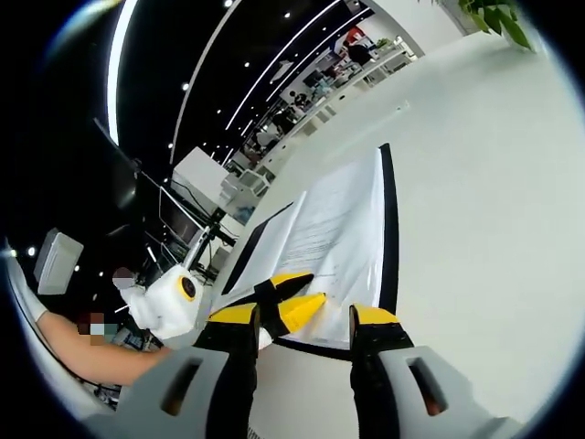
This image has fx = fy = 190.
How far from the flat black folder @ (x=389, y=229) is point (x=417, y=280)? Roughly is fine.
0.07 meters
How far off is point (x=417, y=280) from whoever took this picture? Roughly is fine.
0.13 meters
How far away from the viewer does the flat black folder @ (x=389, y=229) sit? Roughly is fine.
0.18 meters
Would you say point (x=344, y=261) sits under 0.09 meters away from the camera? Write 1 for yes and 0 for no.
0
